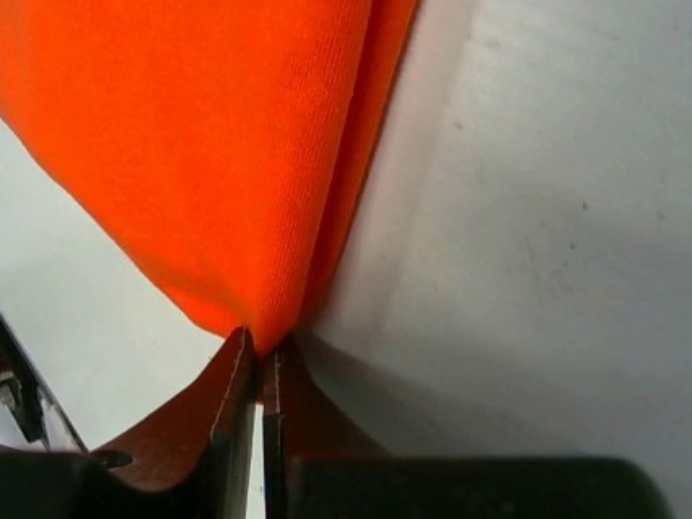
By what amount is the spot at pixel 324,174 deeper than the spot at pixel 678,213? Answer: 3.0 cm.
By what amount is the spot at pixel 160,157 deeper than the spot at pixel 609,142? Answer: 6.4 cm.
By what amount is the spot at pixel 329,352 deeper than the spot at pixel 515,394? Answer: 3.3 cm.
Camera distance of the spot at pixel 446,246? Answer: 10.4 cm.
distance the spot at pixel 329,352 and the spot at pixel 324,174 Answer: 4.4 cm.
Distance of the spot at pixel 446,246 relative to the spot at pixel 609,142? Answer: 3.1 cm.
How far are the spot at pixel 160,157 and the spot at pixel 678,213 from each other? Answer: 10.7 cm.
